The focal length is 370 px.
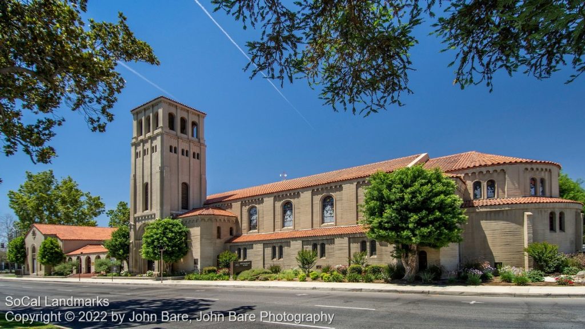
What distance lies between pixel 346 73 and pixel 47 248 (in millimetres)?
65544

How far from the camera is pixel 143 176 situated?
47562 millimetres

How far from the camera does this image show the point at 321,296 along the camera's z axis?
2045 centimetres

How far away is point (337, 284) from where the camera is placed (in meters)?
26.7

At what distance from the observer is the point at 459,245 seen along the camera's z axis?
29.1m

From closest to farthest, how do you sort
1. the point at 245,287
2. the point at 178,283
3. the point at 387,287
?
the point at 387,287 < the point at 245,287 < the point at 178,283

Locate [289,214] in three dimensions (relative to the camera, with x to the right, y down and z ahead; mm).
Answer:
(-354, 5637, 41250)

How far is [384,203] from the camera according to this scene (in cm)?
2614

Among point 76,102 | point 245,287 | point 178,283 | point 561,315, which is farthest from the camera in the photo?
point 178,283

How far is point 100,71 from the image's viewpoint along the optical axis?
1391cm

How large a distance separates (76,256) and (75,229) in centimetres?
845

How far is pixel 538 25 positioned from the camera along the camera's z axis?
6.18 m

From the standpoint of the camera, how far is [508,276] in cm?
2323

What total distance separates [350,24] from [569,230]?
30.0 m

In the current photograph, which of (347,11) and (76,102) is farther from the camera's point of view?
(76,102)

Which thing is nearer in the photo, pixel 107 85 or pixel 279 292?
pixel 107 85

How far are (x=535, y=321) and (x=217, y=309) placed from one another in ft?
38.2

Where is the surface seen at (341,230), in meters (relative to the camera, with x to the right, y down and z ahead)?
(4.65, 6.21, 34.44)

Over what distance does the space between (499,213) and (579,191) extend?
28269 millimetres

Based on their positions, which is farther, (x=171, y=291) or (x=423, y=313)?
(x=171, y=291)

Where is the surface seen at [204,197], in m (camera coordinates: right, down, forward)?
(-12.08, 4.57, 50.06)

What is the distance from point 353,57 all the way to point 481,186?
26869mm

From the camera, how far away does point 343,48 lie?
28.7 ft
